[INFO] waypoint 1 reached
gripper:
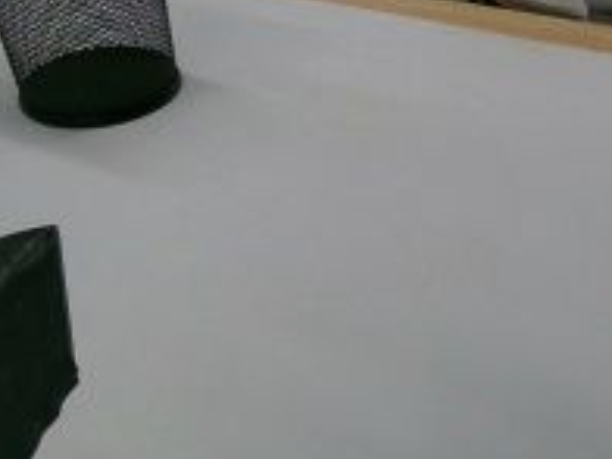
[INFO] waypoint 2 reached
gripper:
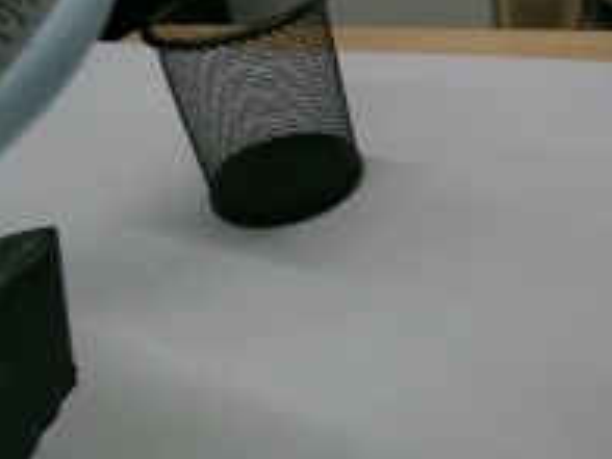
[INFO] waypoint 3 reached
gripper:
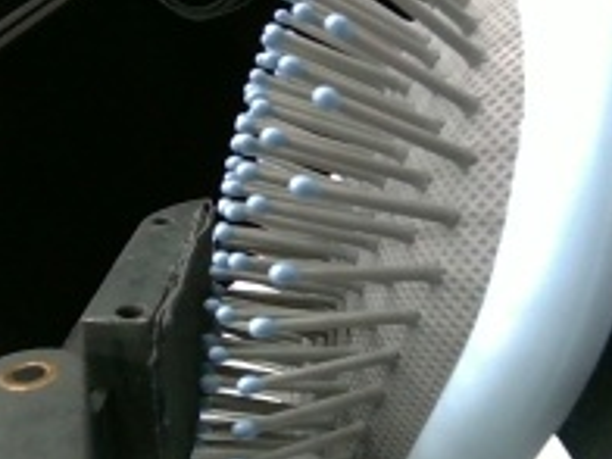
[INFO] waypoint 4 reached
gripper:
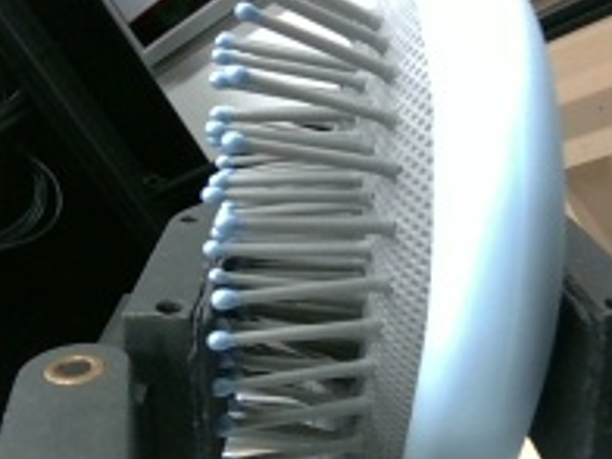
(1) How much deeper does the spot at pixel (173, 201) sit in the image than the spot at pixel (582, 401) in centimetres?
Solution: 141.5 centimeters, approximately.
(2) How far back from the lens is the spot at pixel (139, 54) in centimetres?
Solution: It's 145.8 centimeters away.
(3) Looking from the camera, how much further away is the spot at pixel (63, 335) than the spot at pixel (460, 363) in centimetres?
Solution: Estimated 138.0 centimeters.
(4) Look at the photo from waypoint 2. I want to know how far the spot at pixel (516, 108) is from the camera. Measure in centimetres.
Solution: Roughly 37.0 centimeters from the viewpoint.
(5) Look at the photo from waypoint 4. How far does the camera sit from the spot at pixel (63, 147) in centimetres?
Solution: The camera is 147.7 centimeters from the spot at pixel (63, 147).
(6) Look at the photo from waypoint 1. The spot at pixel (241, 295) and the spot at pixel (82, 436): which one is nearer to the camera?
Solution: The spot at pixel (82, 436) is nearer the lens.
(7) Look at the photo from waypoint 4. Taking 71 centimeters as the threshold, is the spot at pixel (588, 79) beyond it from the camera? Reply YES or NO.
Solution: YES.
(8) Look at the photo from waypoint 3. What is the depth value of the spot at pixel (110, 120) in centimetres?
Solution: About 139.0 centimeters.
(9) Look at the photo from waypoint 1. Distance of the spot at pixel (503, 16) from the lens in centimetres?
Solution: About 47.3 centimeters.
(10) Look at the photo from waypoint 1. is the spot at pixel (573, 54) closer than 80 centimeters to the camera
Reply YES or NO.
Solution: YES.
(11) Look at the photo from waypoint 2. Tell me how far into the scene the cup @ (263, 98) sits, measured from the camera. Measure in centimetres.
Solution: Somewhere near 29.1 centimeters.
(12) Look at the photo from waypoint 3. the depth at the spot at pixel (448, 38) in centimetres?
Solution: Its depth is about 7.6 centimeters.
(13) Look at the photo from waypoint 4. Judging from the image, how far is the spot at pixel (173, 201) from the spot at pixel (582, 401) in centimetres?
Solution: approx 145.4 centimeters
